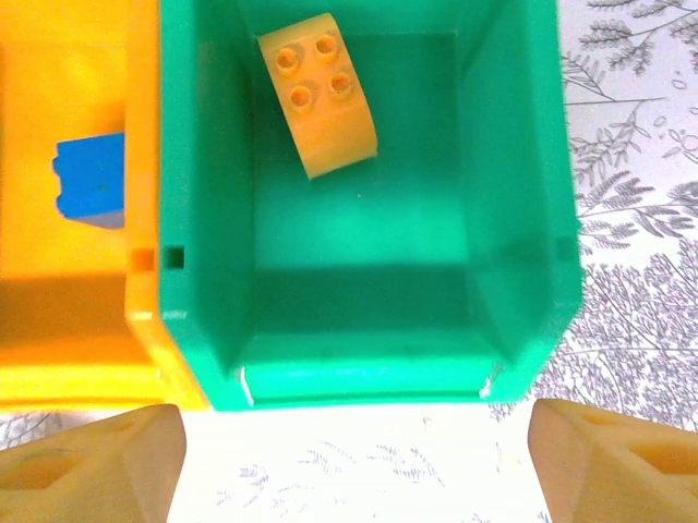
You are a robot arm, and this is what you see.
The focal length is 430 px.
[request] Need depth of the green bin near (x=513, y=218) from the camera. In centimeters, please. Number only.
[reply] 14.5
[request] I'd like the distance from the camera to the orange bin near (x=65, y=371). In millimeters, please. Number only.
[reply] 155
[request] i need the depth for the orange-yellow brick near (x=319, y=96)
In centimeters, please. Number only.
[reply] 16.2
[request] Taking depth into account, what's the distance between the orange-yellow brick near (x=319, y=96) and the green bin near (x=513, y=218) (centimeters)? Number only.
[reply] 8.5
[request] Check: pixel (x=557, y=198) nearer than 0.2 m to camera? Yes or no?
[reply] Yes.
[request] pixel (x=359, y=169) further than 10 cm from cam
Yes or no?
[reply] Yes.
